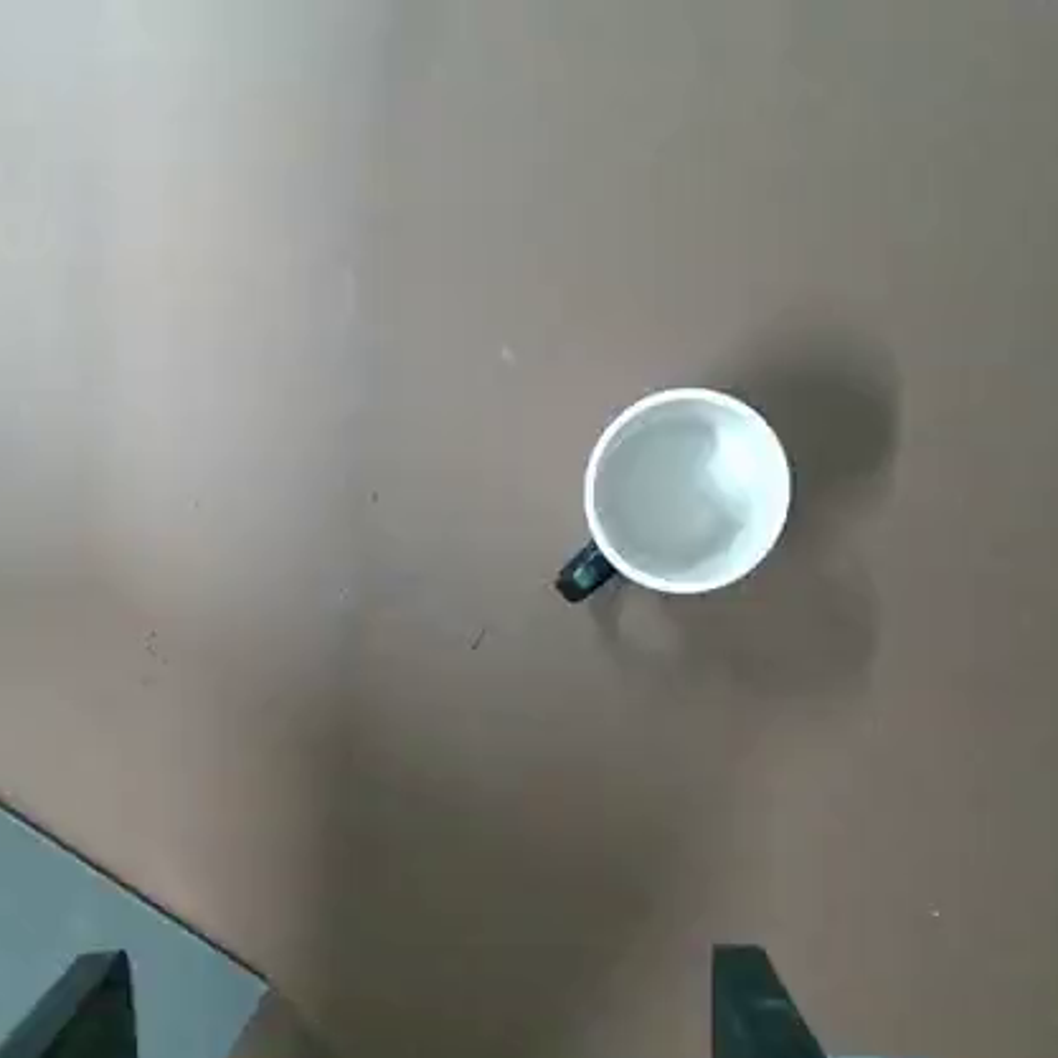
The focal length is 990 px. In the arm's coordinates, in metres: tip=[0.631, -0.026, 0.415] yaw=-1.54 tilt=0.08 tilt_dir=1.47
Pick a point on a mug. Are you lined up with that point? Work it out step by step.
Mug: pixel (688, 475)
Going straight down, the gripper lands at: (531, 634)
Offset right in the image ~ 0.087 m
Offset up in the image ~ 0.088 m
Image right, in the arm's axes = (cos(yaw), sin(yaw)) = (cos(-1.54), sin(-1.54)) = (0.031, -1.000)
Image up, in the arm's axes = (-sin(yaw), cos(yaw)) = (1.000, 0.031)
Move = offset right * image right + offset up * image up = 0.087 * (0.031, -1.000) + 0.088 * (1.000, 0.031) = (0.091, -0.084) m
New position = tip + move = (0.631, -0.026) + (0.091, -0.084) = (0.722, -0.110) m
Distance to move = sqrt(0.091**2 + (-0.084)**2) = 0.124 m
Lined up (within 0.02 m)? 0.124 >= 0.02, so no
